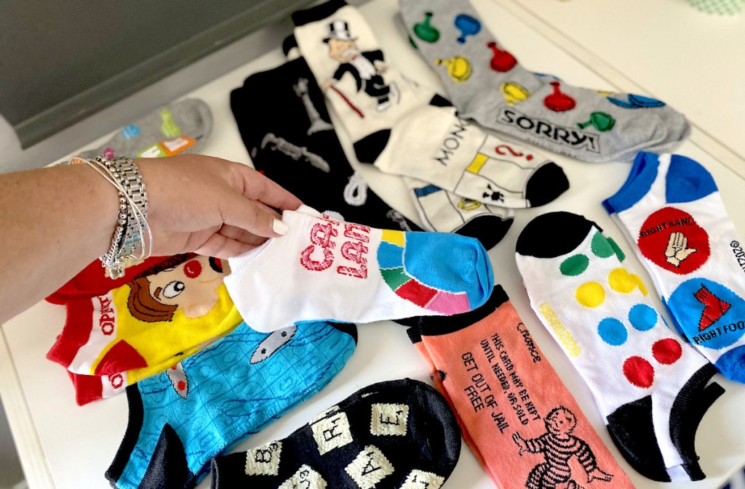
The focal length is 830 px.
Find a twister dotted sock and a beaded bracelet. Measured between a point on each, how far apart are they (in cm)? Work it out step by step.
Twister dotted sock: pixel (617, 344), depth ≈ 58.0 cm
Beaded bracelet: pixel (125, 214), depth ≈ 50.1 cm
Difference in the image plane ≈ 33.0 cm
Depth difference = 58.0 - 50.1 = 7.9 cm
Distance = √(difference in the image plane² + depth difference²) = √(33.0² + 7.9²) = 33.9 cm
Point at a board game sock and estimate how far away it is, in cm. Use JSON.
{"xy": [357, 273], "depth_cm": 60.3}
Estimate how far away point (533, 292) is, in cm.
60.0
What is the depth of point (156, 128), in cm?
69.7
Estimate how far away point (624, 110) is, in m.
0.678
